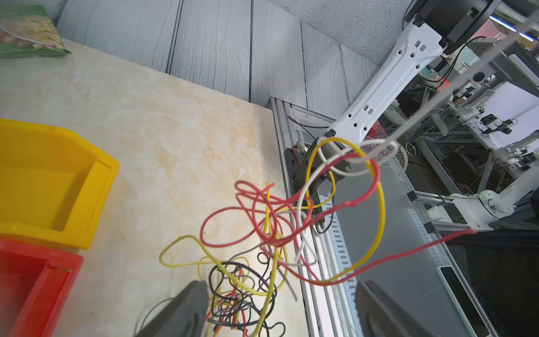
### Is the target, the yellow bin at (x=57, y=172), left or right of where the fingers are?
left

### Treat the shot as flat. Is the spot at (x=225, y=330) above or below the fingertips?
below

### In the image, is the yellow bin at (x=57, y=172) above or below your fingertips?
above

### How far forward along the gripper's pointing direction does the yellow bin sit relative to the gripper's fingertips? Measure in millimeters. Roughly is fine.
164 mm

